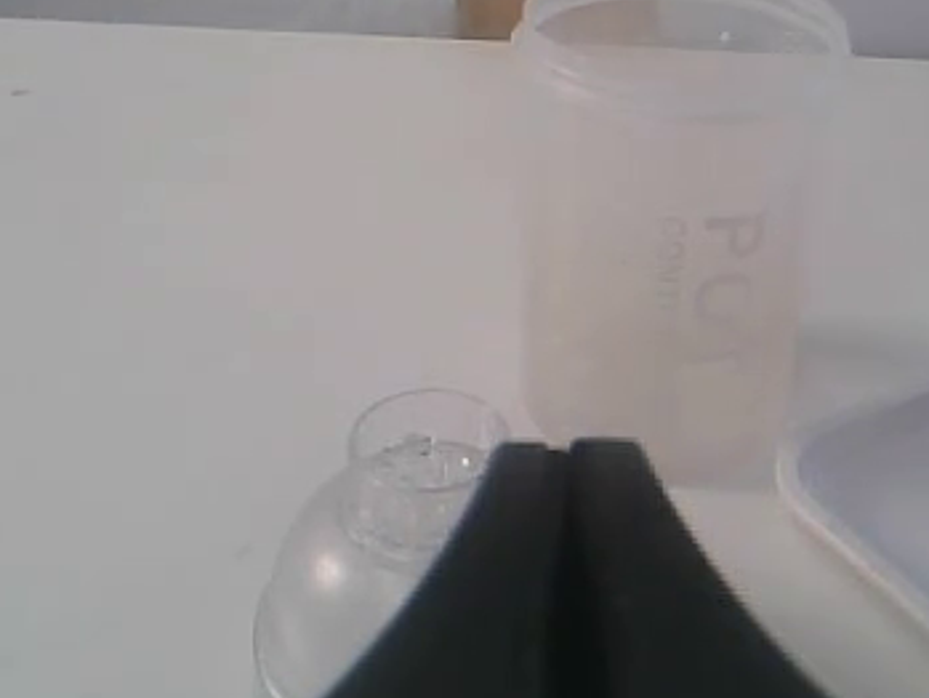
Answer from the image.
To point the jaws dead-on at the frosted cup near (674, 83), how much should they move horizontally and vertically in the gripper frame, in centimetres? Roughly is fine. The alignment correction needed for the frosted cup near (674, 83) in the gripper frame is 3 cm to the right and 3 cm down.
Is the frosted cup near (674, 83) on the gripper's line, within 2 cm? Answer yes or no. No
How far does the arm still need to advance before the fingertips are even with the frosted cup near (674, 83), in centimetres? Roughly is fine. In the gripper's forward direction, the gap from the tips to the frosted cup near (674, 83) measures 23 cm.
